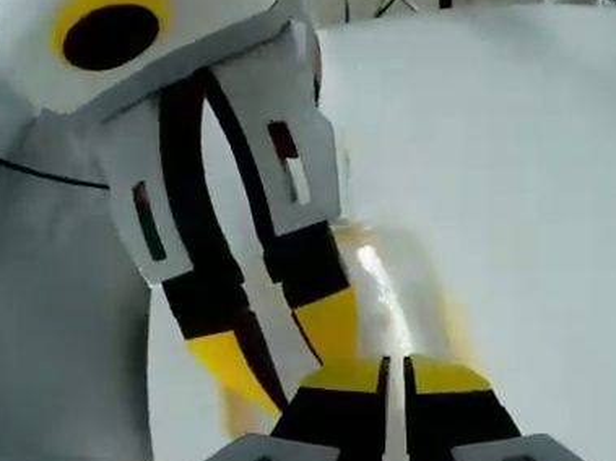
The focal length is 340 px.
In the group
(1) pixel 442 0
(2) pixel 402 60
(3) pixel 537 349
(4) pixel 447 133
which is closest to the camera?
(3) pixel 537 349

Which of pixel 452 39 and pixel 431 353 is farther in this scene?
pixel 452 39

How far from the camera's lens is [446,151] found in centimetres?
30.5

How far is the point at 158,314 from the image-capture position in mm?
284

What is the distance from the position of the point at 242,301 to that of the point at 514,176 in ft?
0.861

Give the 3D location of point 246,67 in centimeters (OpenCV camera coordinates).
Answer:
(-1.9, -4.5, 8.9)

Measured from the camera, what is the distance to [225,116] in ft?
0.318

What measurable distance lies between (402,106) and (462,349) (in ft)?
0.918

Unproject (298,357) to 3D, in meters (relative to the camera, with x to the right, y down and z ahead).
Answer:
(-0.010, 0.087, 0.226)

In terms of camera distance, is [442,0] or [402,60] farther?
[442,0]

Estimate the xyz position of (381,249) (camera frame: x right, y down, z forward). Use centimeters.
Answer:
(5.6, 1.5, 26.1)

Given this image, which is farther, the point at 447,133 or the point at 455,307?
the point at 447,133

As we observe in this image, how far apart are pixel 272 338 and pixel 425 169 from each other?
19.8 cm

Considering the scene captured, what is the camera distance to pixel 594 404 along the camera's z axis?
14.0 cm

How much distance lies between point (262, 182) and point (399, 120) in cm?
29.5

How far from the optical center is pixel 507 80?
356 mm

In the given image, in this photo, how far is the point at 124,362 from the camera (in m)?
0.270

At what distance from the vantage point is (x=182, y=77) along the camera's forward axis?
0.091 m

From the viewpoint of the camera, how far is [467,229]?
0.813ft

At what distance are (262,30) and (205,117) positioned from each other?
432 mm

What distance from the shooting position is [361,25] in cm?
56.3

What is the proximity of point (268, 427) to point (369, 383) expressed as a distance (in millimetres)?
148

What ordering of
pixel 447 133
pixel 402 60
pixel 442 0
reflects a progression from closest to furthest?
pixel 447 133, pixel 402 60, pixel 442 0
